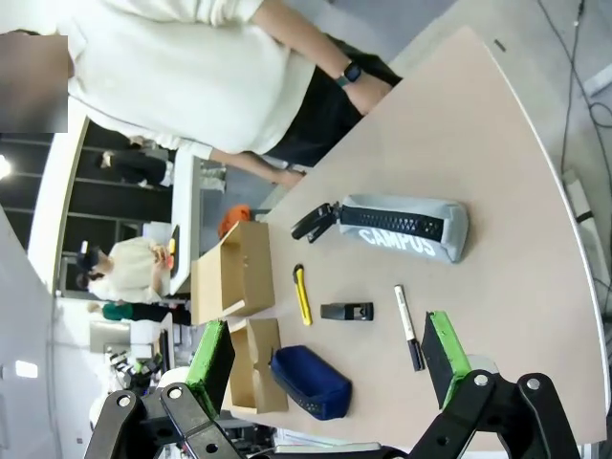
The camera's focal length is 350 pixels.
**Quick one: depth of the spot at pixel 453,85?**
18.3 inches

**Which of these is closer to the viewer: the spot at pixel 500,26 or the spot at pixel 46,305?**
The spot at pixel 500,26

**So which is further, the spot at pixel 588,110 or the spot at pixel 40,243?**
The spot at pixel 40,243

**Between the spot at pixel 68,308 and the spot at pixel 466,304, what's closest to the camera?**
The spot at pixel 466,304

